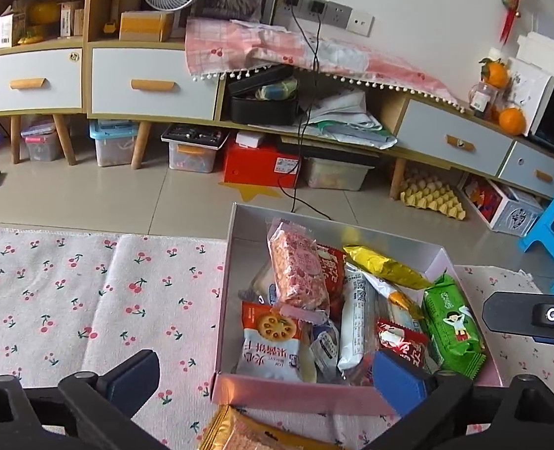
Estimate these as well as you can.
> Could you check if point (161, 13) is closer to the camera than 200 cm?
yes
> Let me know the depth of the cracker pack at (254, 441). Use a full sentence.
In this image, the depth of the cracker pack at (254, 441) is roughly 19.1 cm.
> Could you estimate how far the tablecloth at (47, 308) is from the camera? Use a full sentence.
Along the camera's viewing axis, the tablecloth at (47, 308) is 26.8 cm out.
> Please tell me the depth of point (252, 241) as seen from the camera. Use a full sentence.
From the viewpoint of this photo, point (252, 241) is 38.9 cm away.
